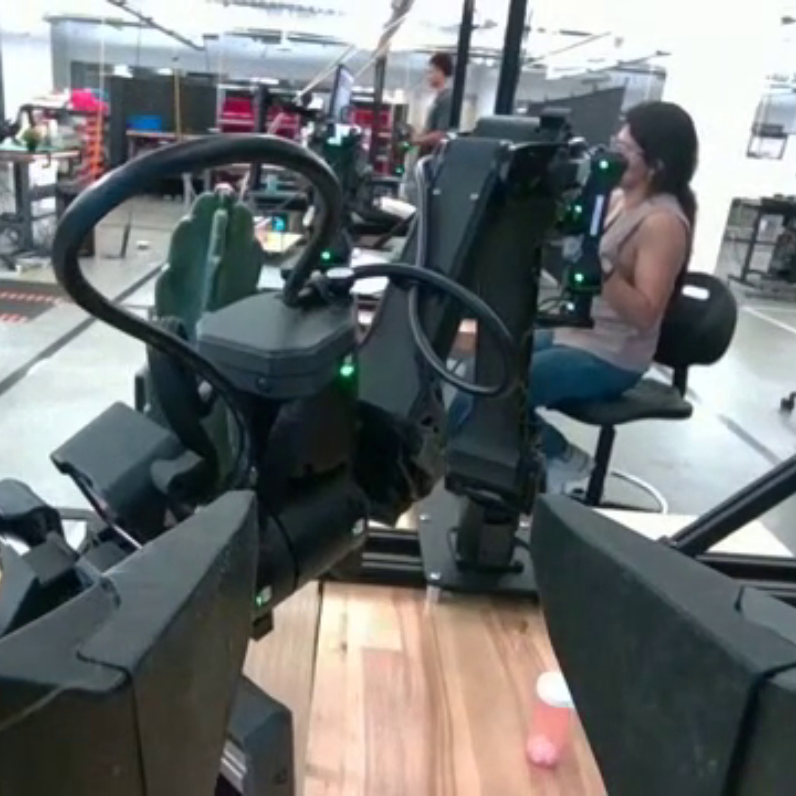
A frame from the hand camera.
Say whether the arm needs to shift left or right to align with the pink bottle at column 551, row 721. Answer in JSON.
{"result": "right"}

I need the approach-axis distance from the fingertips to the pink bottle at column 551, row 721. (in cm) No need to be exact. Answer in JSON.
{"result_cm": 29}

